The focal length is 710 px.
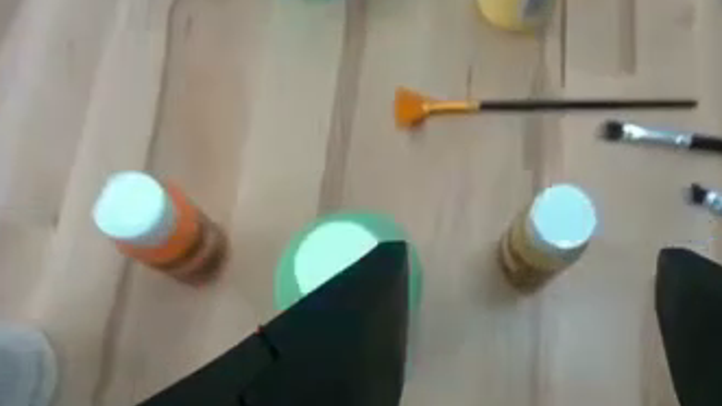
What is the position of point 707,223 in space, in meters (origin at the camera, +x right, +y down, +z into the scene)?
(0.195, 0.012, 0.375)

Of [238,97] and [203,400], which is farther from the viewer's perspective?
[238,97]

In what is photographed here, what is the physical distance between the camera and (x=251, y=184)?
1.303ft

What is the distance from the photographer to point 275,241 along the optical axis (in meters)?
0.388

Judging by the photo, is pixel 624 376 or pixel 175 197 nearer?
pixel 175 197

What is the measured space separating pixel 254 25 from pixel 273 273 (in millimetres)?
147

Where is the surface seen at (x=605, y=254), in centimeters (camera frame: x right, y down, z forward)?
(13.4, 2.8, 37.5)

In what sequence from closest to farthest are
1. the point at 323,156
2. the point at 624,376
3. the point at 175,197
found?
the point at 175,197, the point at 624,376, the point at 323,156

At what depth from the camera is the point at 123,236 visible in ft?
0.952

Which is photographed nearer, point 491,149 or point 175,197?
point 175,197

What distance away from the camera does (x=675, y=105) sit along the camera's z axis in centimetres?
39.3

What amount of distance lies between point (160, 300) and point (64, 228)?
0.065 metres

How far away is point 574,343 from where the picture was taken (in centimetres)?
36.4

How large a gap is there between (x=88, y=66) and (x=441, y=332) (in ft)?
0.811

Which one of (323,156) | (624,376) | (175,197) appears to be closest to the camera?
(175,197)

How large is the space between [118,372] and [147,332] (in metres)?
0.022

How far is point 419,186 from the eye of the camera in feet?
1.283

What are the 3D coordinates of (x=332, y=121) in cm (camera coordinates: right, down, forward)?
(-1.5, -4.6, 40.4)

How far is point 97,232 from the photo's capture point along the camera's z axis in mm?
395

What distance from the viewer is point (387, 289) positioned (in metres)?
0.091

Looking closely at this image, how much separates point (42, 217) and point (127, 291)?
0.062 meters

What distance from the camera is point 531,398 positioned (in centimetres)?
35.9
